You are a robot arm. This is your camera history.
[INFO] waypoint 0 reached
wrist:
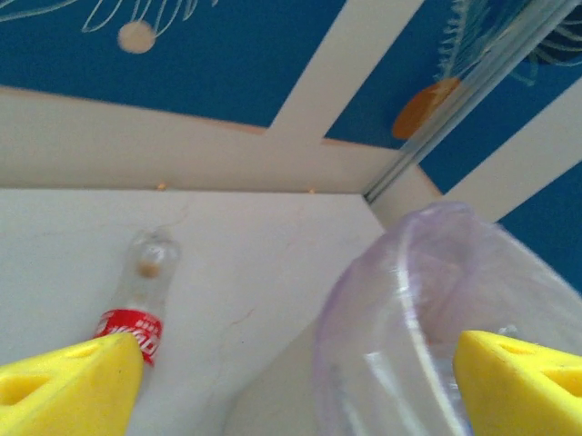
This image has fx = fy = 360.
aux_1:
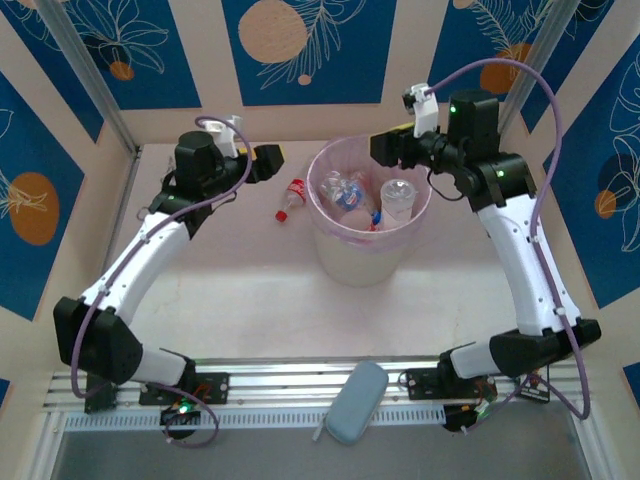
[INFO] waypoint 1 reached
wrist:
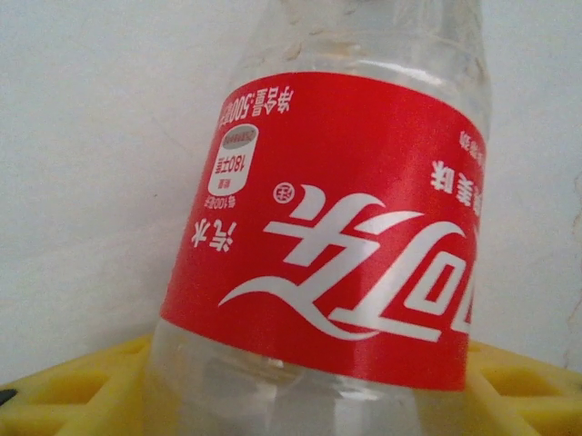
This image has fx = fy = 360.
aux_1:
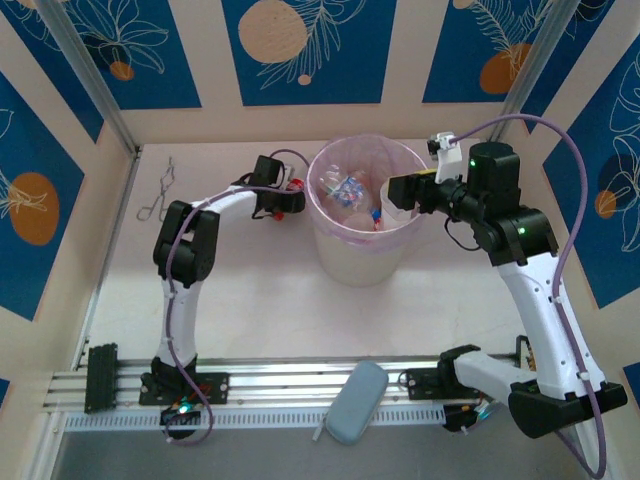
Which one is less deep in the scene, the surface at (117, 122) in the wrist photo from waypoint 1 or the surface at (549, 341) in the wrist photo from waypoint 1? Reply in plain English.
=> The surface at (117, 122) in the wrist photo from waypoint 1 is closest.
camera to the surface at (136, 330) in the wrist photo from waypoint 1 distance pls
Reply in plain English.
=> Somewhere near 96 millimeters.
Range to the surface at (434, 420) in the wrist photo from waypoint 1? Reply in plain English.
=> It's 59 millimeters away.
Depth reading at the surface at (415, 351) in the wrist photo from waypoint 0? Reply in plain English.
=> Maybe 165 millimeters.
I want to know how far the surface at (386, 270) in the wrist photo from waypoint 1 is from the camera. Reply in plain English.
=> Approximately 56 millimeters.
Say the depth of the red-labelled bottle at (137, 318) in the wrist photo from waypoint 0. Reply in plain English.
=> The camera is 345 millimeters from the red-labelled bottle at (137, 318) in the wrist photo from waypoint 0.
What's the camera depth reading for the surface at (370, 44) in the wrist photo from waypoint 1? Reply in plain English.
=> Close to 68 millimeters.
